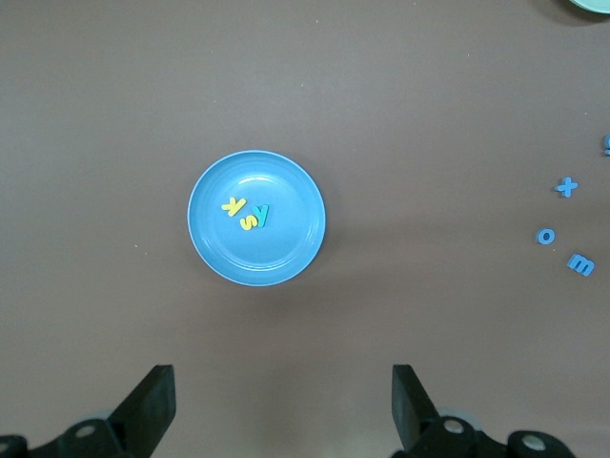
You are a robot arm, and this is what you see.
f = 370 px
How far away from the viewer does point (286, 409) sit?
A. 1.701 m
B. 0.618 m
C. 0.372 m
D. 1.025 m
B.

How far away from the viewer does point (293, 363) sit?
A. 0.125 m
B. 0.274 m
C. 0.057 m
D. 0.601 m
D.

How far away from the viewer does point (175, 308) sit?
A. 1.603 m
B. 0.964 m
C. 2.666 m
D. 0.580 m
D.

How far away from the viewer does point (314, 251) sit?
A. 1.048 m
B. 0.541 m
B.

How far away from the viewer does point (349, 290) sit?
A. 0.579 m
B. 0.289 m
A.

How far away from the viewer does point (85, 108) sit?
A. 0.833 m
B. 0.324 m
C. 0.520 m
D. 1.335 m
C.

